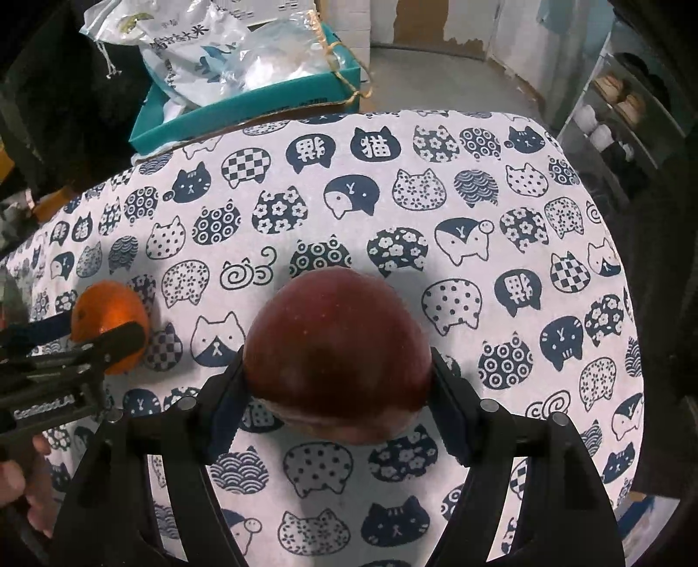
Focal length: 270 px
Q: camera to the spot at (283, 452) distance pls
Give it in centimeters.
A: 13.5 centimeters
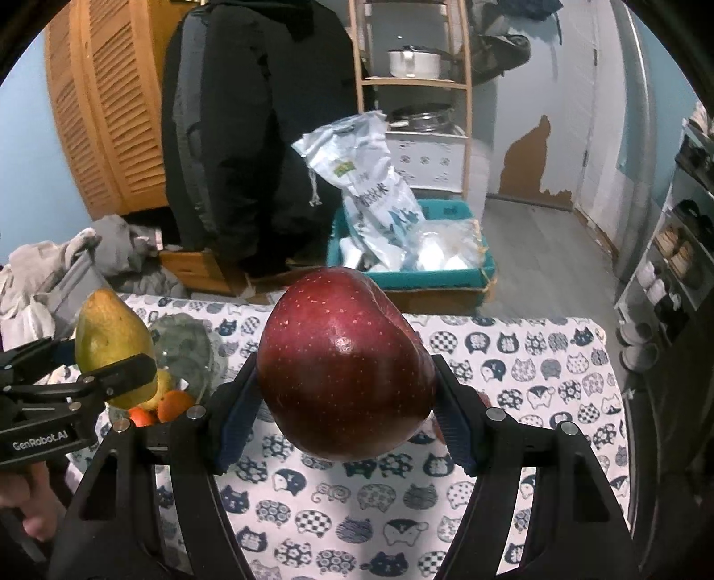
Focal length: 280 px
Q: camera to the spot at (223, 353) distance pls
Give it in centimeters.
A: 40.6 centimeters
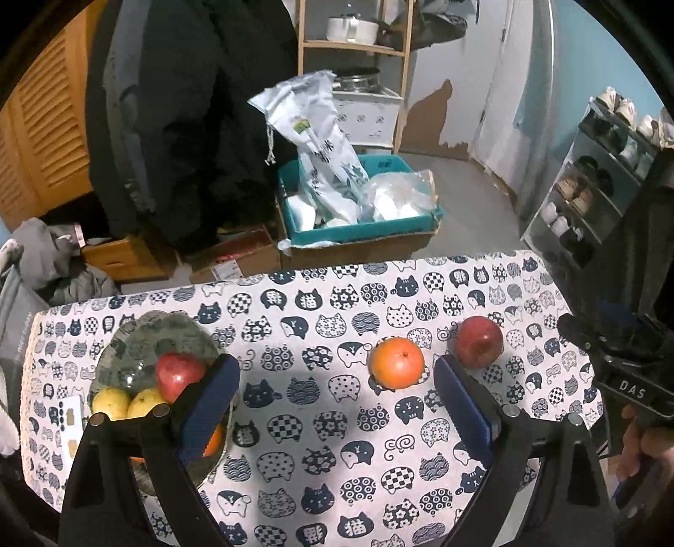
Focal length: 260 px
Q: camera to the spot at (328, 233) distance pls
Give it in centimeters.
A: 50.1 centimeters
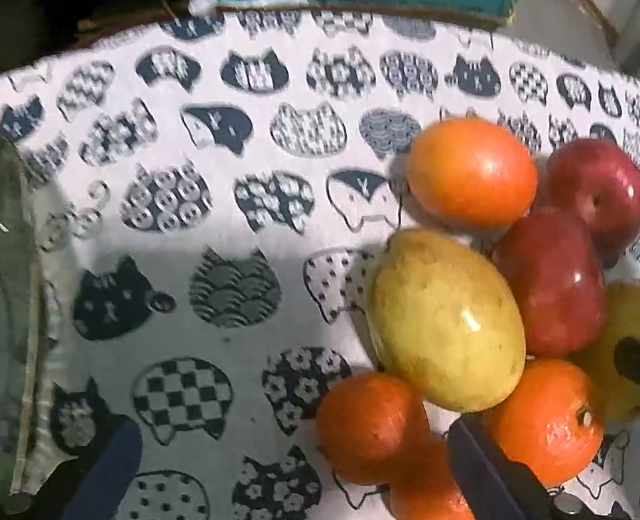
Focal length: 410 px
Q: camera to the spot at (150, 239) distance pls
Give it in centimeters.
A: 16.4 centimeters
